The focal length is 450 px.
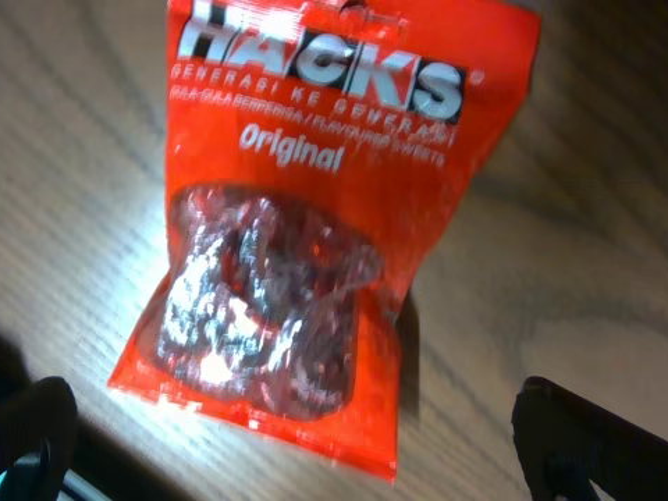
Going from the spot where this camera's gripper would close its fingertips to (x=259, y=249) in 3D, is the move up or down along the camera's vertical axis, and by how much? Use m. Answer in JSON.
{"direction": "up", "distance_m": 0.035}

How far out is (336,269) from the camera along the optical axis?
0.443 feet

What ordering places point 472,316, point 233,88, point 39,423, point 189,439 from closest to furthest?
point 39,423
point 233,88
point 472,316
point 189,439

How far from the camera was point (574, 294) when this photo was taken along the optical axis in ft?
0.555

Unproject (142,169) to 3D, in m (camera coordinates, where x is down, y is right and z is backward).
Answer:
(-0.031, -0.073, -0.167)

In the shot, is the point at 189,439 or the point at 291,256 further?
the point at 189,439

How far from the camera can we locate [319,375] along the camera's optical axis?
0.474 ft

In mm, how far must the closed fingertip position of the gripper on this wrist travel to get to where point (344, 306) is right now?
50

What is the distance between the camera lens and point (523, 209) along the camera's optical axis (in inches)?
6.40

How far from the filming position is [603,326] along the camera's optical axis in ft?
0.563

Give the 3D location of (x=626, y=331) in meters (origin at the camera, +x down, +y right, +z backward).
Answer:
(0.029, 0.105, -0.172)

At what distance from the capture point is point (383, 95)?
0.134m

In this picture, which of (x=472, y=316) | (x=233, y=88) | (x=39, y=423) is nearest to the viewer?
(x=39, y=423)

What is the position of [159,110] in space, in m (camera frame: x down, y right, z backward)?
(-0.052, -0.065, -0.161)

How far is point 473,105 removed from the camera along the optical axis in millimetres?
137

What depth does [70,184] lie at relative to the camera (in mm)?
170

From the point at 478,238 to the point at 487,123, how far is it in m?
0.044

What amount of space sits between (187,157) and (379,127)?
0.191ft

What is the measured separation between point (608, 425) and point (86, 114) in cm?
18.1

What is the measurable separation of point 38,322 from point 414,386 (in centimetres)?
16.3

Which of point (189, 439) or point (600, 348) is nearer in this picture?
point (600, 348)

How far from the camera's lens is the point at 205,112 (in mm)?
132

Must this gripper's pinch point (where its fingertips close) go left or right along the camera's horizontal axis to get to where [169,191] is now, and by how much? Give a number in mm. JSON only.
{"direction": "left", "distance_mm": 44}

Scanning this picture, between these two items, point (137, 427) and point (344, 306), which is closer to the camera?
point (344, 306)

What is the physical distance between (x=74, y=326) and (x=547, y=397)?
18.1cm

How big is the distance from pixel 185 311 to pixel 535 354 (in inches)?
5.06

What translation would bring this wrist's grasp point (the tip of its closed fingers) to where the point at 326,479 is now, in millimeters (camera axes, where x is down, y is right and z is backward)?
(65, 5, -102)
